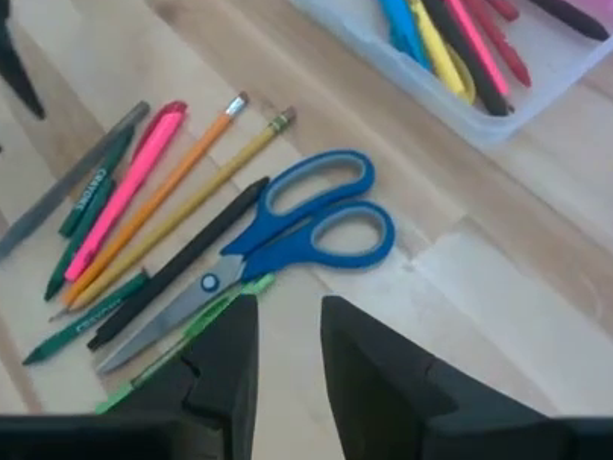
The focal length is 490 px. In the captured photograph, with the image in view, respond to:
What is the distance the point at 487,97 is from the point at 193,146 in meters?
0.182

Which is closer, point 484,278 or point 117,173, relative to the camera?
point 484,278

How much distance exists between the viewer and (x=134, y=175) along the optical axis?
0.308m

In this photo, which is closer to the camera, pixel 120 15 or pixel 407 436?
pixel 407 436

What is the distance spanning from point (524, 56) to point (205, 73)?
20.7cm

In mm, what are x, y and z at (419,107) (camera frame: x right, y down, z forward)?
(70, -77, 321)

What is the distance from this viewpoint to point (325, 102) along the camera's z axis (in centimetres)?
32.7

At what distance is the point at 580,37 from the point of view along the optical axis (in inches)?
12.83

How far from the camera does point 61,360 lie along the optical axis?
271 mm

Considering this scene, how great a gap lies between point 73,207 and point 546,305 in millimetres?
284

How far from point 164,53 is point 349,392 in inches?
13.02

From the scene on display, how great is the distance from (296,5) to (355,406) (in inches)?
13.18

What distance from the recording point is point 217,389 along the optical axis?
0.063m

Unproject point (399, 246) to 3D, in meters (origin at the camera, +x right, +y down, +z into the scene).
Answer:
(0.051, 0.009, 0.286)

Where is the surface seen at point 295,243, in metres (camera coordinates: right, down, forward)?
(-0.007, 0.008, 0.281)

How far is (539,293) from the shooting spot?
27.2 centimetres

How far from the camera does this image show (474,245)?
28.4cm

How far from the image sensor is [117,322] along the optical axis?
0.272 m

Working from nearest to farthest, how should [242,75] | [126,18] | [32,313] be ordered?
[32,313] → [242,75] → [126,18]

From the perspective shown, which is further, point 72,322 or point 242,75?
point 242,75

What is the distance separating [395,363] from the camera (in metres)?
0.075

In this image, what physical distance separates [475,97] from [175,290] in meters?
0.215

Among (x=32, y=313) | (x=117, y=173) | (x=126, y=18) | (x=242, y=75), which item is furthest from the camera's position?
(x=126, y=18)
